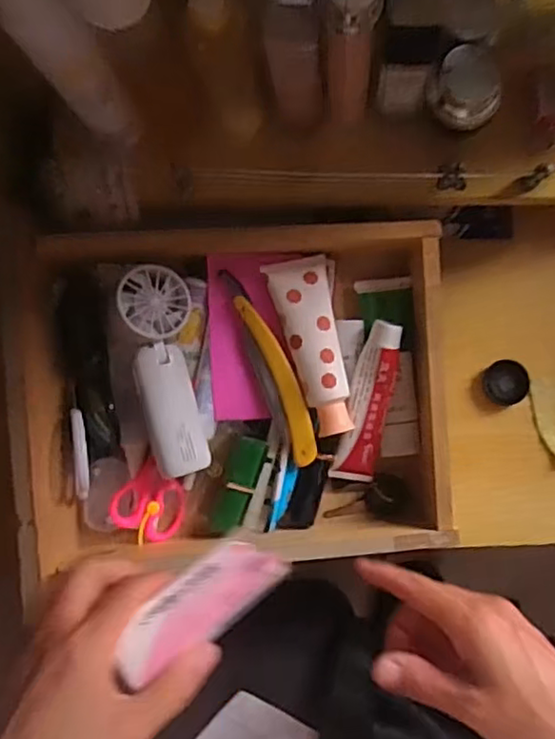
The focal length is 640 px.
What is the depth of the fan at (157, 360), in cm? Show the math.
Opposite edges: (144, 264), (195, 474)
True size parallel to the image plane ≈ 16.2 cm
Size in the image = √((195 − 144)² + (474 − 264)²) = 216 px
Distance from the camera = focal length × true size / size in the image = 640 × 16.2 / 216 = 48.0 cm
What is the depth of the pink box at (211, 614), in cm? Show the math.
Opposite edges: (119, 683), (273, 553)
True size parallel to the image plane ≈ 10.4 cm
Size in the image = √((273 − 119)² + (683 − 553)²) = 202 px
Distance from the camera = focal length × true size / size in the image = 640 × 10.4 / 202 = 33.0 cm
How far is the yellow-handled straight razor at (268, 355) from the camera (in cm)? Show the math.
Opposite edges: (229, 273), (306, 467)
True size parallel to the image plane ≈ 16.4 cm
Size in the image = √((306 − 229)² + (467 − 273)²) = 209 px
Distance from the camera = focal length × true size / size in the image = 640 × 16.4 / 209 = 50.2 cm
